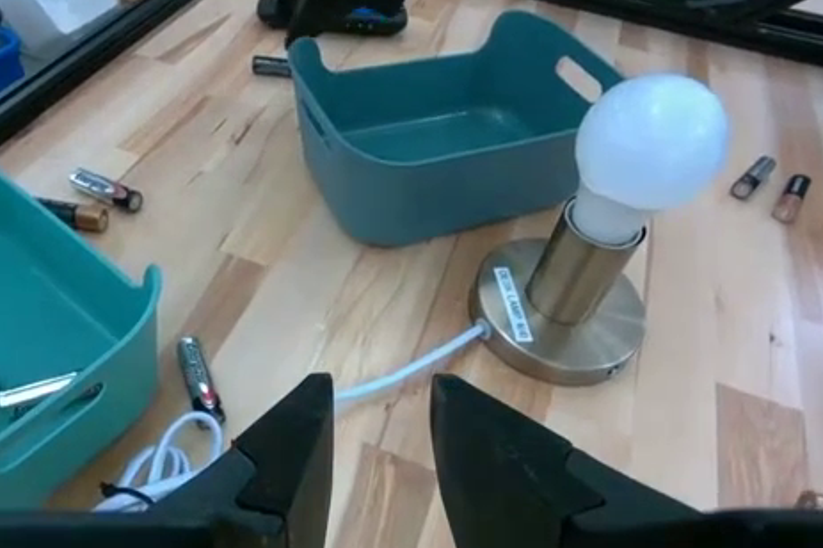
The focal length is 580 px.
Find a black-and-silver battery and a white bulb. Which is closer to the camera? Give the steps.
Black-and-silver battery: at (191, 356), depth ≈ 30.2 cm
White bulb: at (653, 132), depth ≈ 23.0 cm
Depths: 23.0 < 30.2
Answer: white bulb
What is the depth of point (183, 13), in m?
0.546
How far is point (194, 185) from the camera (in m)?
0.399
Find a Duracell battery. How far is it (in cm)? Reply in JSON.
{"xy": [788, 205], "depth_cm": 41.3}
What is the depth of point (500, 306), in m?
0.326
